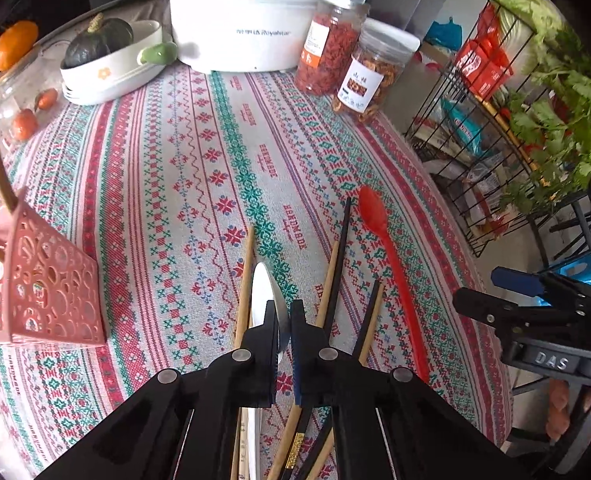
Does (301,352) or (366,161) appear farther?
(366,161)

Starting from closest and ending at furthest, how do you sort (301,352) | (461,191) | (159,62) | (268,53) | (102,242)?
(301,352) → (102,242) → (159,62) → (268,53) → (461,191)

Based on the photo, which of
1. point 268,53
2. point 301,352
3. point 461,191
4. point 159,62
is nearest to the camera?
point 301,352

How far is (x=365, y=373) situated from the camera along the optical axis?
0.07m

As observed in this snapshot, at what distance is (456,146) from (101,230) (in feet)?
1.73

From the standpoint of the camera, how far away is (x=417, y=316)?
18.7 centimetres

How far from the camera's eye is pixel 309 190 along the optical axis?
21.6cm

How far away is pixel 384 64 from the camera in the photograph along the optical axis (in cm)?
19.0

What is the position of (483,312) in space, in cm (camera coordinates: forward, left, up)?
(12.1, -12.9, -4.8)

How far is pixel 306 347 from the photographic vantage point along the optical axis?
0.08 m

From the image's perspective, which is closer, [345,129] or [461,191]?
[345,129]

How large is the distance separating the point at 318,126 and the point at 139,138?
20.0 centimetres

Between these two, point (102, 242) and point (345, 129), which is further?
point (345, 129)

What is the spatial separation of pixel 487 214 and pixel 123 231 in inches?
21.15

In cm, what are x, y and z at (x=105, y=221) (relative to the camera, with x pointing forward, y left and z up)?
(15.7, 16.1, 1.7)

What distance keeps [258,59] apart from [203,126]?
0.12 meters

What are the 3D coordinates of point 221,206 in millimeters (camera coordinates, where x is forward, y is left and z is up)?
(190, 61, 28)

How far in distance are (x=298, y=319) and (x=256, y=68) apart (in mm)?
308

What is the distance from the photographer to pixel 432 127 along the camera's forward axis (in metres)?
0.39

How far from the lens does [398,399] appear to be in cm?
5.2

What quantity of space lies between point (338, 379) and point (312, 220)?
0.15 m

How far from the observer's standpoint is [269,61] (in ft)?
0.82

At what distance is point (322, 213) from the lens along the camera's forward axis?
0.681ft
